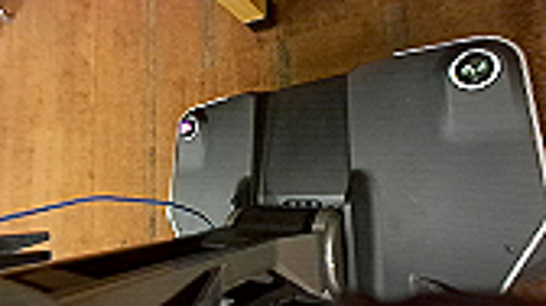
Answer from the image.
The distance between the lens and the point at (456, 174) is 38.0 centimeters.
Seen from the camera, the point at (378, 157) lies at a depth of 42.9 centimeters.
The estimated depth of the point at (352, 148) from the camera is 45.1 centimeters.
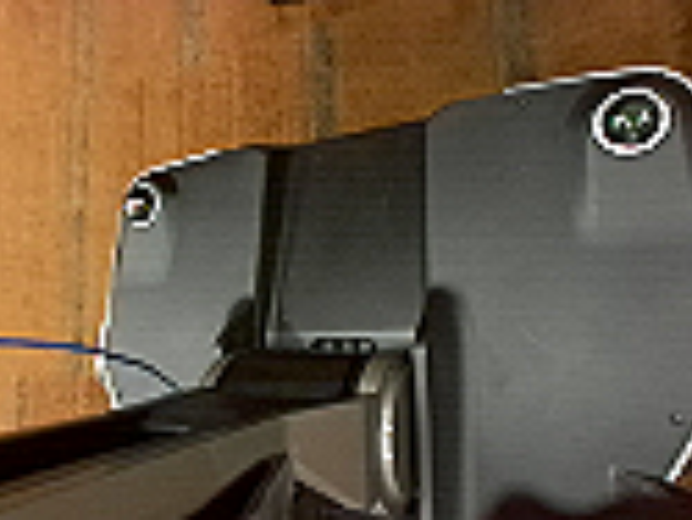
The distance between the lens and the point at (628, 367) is 35.7 centimeters.
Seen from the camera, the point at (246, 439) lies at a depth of 26.1 centimeters.
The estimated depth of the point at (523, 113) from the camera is 42.9 centimeters.
